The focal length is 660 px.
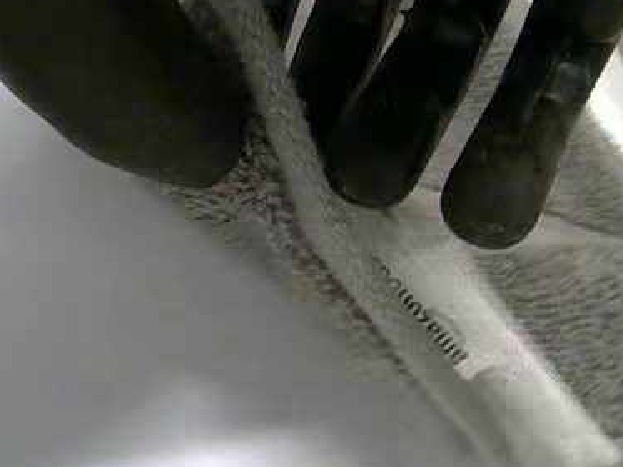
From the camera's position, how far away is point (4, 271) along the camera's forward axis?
218 millimetres

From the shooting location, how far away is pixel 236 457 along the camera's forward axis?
0.235m

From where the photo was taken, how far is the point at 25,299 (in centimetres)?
21.8

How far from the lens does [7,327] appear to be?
0.694 ft

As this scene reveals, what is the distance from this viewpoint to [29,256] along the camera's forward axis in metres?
0.225

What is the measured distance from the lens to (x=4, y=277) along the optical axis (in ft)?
0.714

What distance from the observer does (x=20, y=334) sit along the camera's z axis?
0.213 metres

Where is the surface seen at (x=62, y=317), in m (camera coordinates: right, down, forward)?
(-0.086, 0.029, 0.222)

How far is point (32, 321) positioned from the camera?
0.217m

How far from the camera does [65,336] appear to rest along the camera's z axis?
221mm

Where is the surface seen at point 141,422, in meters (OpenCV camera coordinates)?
(-0.059, 0.065, 0.223)
